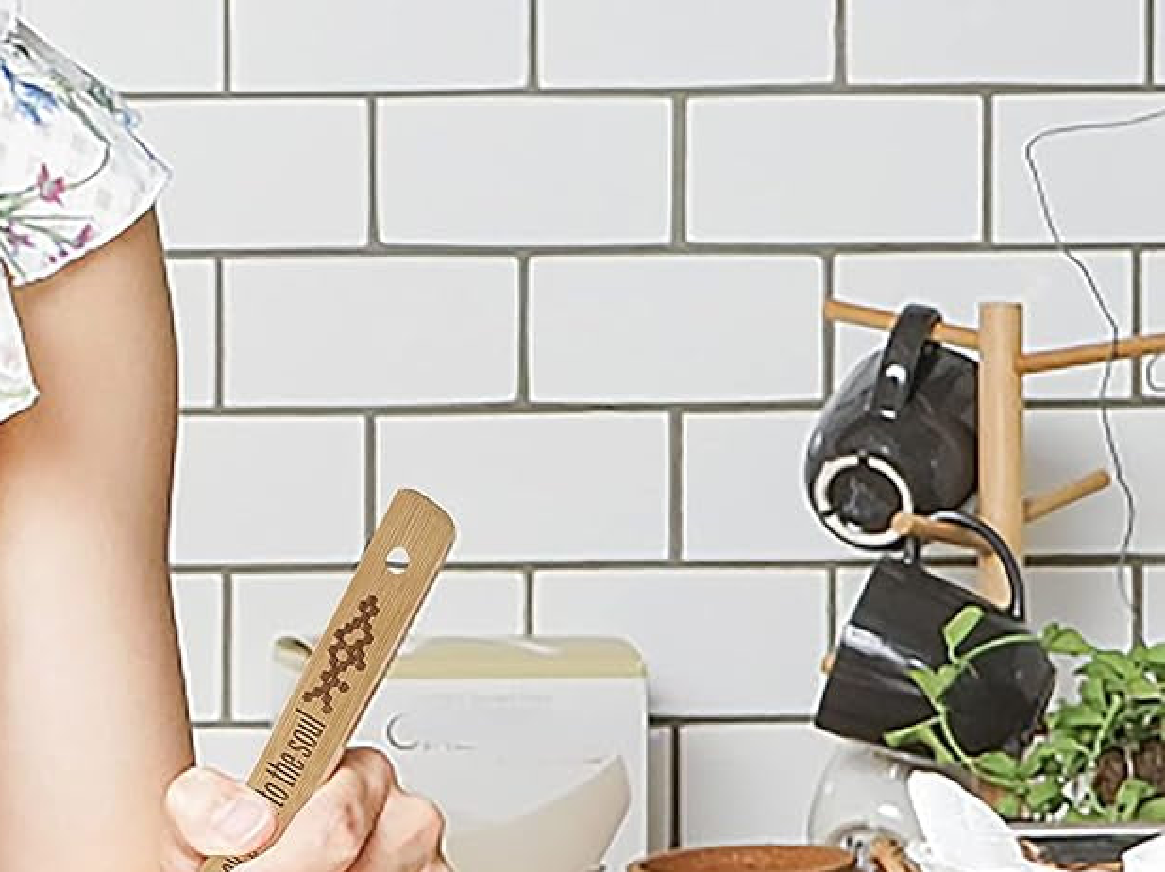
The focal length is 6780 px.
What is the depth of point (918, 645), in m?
3.963
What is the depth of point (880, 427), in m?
4.087
